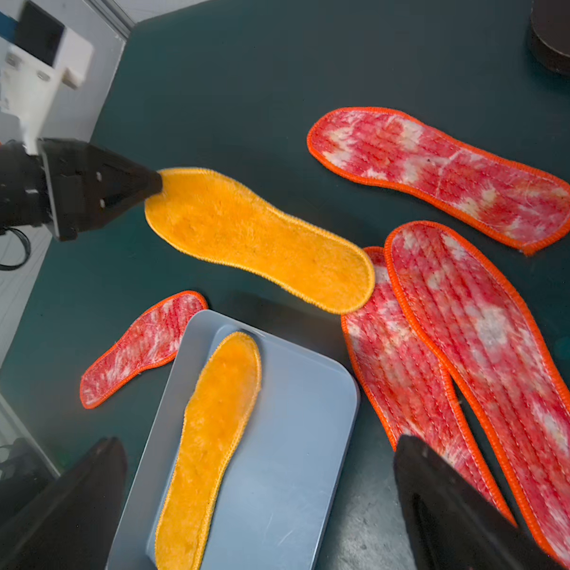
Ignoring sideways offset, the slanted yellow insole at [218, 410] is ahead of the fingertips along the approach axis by 17.1 centimeters.
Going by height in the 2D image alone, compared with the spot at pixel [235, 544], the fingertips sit higher.
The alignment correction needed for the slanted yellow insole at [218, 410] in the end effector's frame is 3.5 centimeters to the left and 16.9 centimeters down.
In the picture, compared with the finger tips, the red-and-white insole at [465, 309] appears higher.
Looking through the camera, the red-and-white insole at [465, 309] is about 24.5 centimeters away.
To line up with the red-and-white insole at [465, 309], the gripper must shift right.
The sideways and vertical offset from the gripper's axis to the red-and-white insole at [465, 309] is 16.2 centimeters to the right and 4.2 centimeters down.
